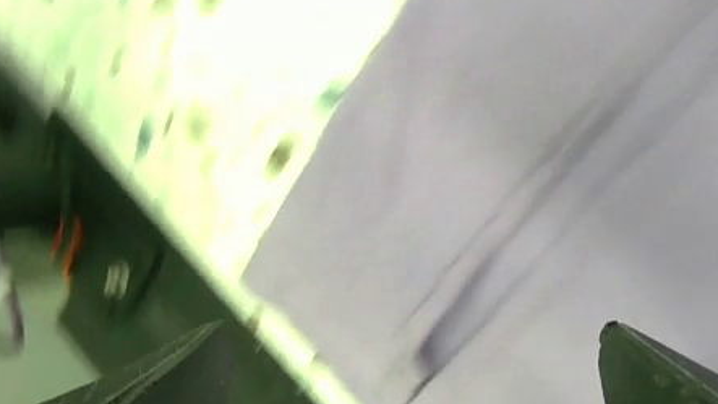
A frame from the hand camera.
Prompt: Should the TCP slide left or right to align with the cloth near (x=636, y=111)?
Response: right

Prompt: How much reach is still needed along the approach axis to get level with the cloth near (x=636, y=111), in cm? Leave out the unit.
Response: 12.9

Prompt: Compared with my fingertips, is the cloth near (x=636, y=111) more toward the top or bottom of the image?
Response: top

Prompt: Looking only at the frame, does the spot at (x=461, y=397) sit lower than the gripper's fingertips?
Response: yes

